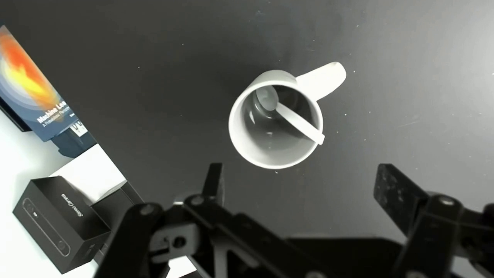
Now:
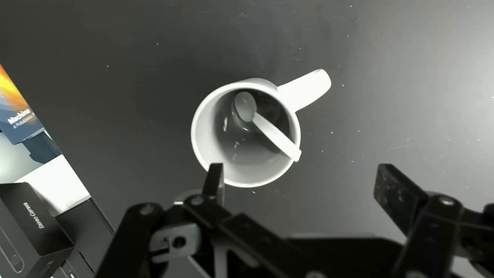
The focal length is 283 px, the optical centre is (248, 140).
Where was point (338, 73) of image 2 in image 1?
[350, 61]
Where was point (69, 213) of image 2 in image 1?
[104, 201]
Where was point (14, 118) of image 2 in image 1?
[42, 117]
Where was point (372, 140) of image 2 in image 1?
[382, 120]
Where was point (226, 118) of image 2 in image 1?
[250, 110]
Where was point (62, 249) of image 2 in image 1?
[101, 234]
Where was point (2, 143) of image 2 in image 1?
[33, 141]
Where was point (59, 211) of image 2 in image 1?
[93, 201]
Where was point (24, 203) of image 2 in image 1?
[62, 194]
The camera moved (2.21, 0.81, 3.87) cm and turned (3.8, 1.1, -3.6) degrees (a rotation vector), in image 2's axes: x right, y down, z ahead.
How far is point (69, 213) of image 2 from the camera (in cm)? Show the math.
Match in image 1: (104, 201)
Lens distortion: small
With the camera's turn undone = (104, 201) rotated by (-3.8, -1.1, 3.6) degrees = (90, 212)
Parallax in x = 90 - 69 = 21 px
Pixels from centre = 90 - 248 = -158 px
Depth = (focal length × move right - pixels from centre × move ahead) / parallax = (283 × 2.21 - (-158) × 3.87) / 21 = (625.43 - (-611.46)) / 21 = 1236.89 / 21 = 58.9 cm
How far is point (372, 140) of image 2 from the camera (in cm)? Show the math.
Match in image 1: (382, 120)
Lens distortion: small
With the camera's turn undone = (382, 120) rotated by (-3.8, -1.1, 3.6) degrees = (376, 147)
Parallax in y = 147 - 140 = 7 px, too small to triangulate
Depth by eye ≈ 33.9 cm
